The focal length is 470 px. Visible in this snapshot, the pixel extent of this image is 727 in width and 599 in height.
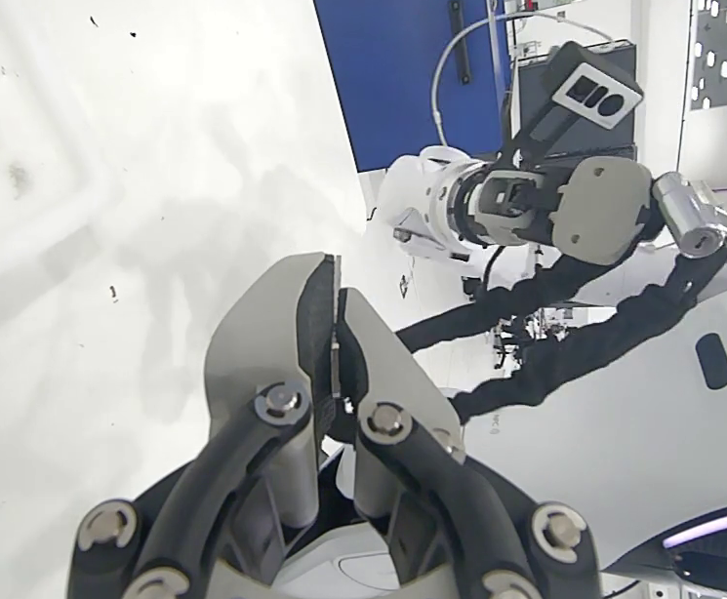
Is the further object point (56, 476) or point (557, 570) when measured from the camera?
point (56, 476)

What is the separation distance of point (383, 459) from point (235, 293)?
1.250 feet

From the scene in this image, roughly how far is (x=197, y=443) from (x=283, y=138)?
1.155ft

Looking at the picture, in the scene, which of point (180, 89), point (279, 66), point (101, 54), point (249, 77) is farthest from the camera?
point (279, 66)

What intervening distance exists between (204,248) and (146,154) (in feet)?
0.300

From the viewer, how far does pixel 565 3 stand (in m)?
5.167

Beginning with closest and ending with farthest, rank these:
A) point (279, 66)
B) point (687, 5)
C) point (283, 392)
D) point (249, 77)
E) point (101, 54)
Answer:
point (283, 392)
point (101, 54)
point (249, 77)
point (279, 66)
point (687, 5)

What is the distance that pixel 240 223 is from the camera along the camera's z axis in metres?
0.454

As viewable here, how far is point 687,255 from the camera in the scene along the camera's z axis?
0.224 meters

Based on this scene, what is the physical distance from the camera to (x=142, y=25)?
1.134 feet

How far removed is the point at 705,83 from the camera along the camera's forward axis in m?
5.630

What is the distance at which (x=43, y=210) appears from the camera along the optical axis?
0.231 metres

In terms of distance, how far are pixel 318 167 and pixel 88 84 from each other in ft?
1.167

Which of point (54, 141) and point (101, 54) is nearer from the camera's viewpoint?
point (54, 141)

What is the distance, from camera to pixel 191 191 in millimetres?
392

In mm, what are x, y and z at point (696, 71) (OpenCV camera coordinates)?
(4030, -2753, 5601)

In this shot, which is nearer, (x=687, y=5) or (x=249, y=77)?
(x=249, y=77)

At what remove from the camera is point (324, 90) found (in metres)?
0.658

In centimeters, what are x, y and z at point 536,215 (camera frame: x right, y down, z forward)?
(10.8, -5.3, 29.7)

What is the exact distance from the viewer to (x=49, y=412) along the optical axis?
10.37 inches

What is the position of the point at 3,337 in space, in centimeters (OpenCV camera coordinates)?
(-19.8, 2.1, 24.1)

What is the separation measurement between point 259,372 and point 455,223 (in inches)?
12.03

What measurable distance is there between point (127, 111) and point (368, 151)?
2.184ft
